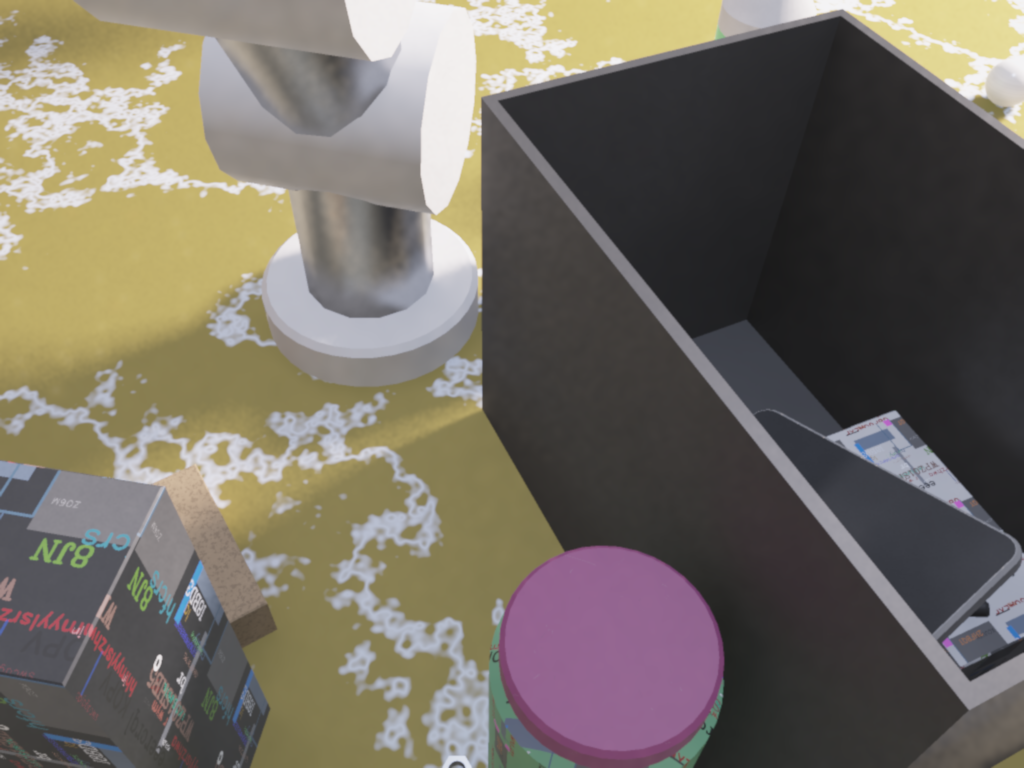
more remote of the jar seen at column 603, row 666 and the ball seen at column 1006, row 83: The ball
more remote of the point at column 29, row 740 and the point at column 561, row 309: The point at column 561, row 309
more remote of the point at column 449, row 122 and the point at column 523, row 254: The point at column 449, row 122
